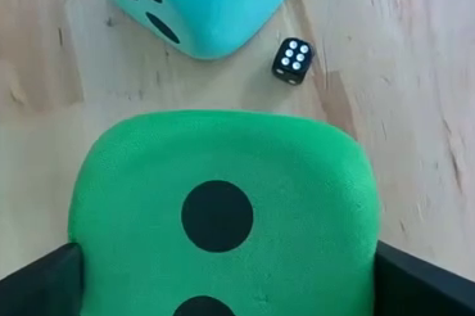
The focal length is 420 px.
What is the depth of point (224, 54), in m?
0.144
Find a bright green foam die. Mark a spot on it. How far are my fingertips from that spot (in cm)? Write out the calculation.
Where the fingertips would meet: pixel (230, 267), depth ≈ 10.9 cm
Bright green foam die: pixel (224, 222), depth ≈ 9.2 cm
Forward = object depth - fingertip depth = 9.2 - 10.9 = -1.7 cm
Right of the fingertips ≈ -0.3 cm
Down from the fingertips ≈ -1.2 cm
Total distance = sqrt(forward^2 + right^2 + down^2) = sqrt((-1.7)^2 + (-0.3)^2 + (-1.2)^2) = 2.1 cm
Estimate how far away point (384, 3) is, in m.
0.147
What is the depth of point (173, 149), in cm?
9.4
